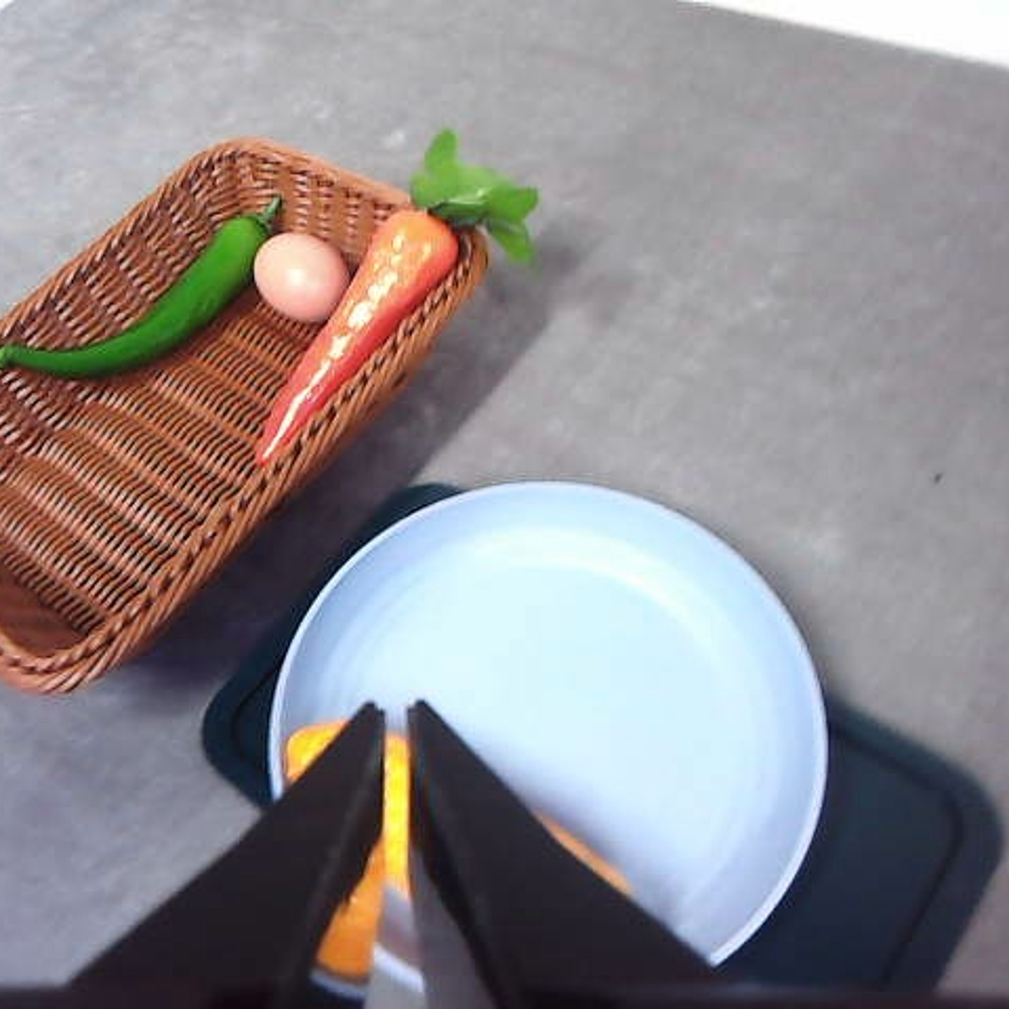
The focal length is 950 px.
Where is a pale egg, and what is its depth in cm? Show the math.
Pixel: (301, 276)
Endpoints: (278, 312), (319, 239)
Span in the image = sqrt((319 - 278)**2 + (312 - 239)**2) = 84 px
Physical span ~ 4.2 cm
Distance from the camera = focal length * physical span / span in the image = 950 * 4.2 / 84 = 47.5 cm
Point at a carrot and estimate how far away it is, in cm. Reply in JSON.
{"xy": [358, 328], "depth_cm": 43.2}
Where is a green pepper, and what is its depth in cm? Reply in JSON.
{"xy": [146, 320], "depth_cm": 49.9}
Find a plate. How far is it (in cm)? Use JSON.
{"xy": [585, 671], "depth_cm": 37.9}
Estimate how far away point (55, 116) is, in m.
0.694
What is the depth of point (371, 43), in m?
0.678
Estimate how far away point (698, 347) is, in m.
0.471
